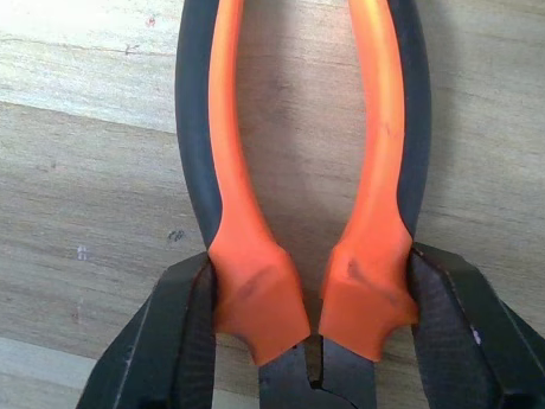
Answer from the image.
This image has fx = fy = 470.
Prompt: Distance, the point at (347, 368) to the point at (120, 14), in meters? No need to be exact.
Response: My estimate is 0.10m.

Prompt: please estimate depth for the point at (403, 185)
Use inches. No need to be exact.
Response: Close to 4in.

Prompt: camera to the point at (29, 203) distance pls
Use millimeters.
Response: I'd estimate 114mm.

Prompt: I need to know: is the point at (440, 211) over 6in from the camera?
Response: No.

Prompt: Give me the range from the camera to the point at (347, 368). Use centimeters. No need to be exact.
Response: The point at (347, 368) sits about 9cm away.

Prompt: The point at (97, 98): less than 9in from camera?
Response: Yes.

